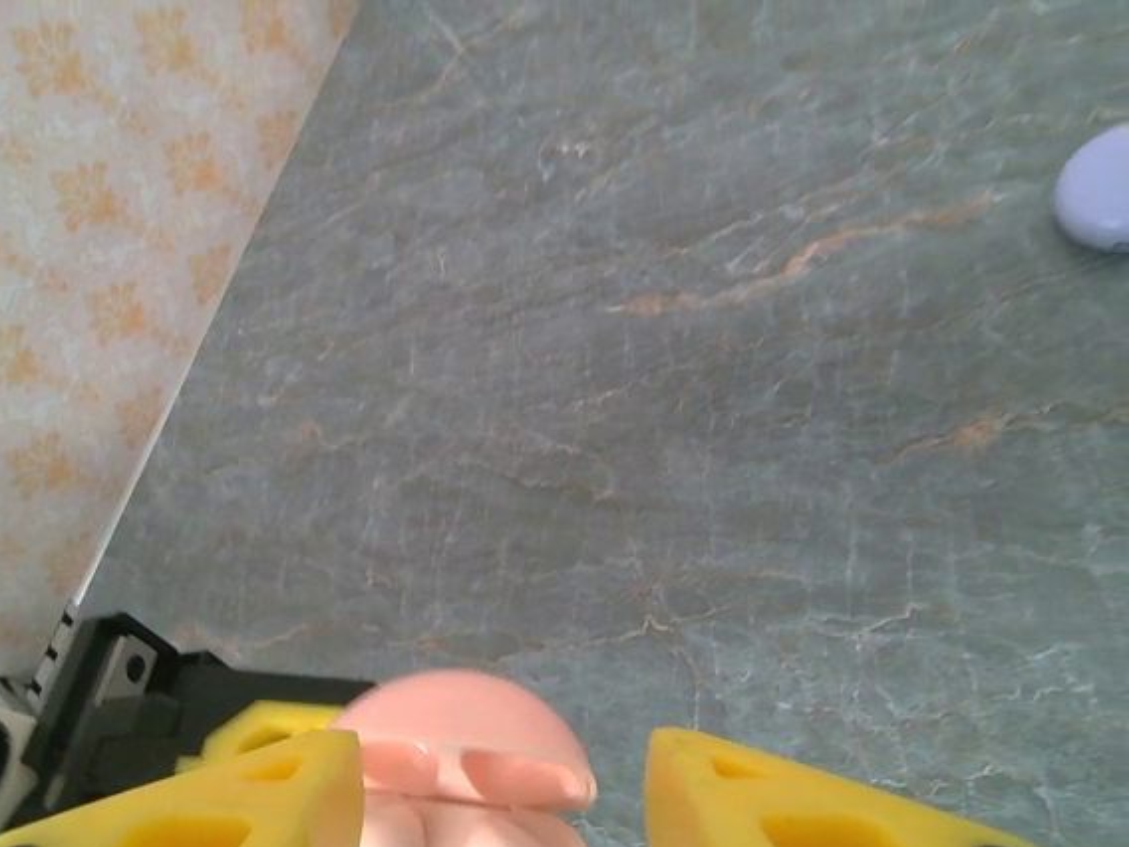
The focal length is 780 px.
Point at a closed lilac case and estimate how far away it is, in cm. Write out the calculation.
Position in the image: (1100, 189)
Edge pixels: (1091, 140), (1091, 247)
Size in pixels = 247 − 140 = 107 px
Real size ≈ 4.1 cm
Distance = focal length × real size ÷ size in pixels = 780 × 4.1 ÷ 107 = 29.9 cm
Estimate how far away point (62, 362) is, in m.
0.629
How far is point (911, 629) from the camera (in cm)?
29.1
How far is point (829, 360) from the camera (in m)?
0.340
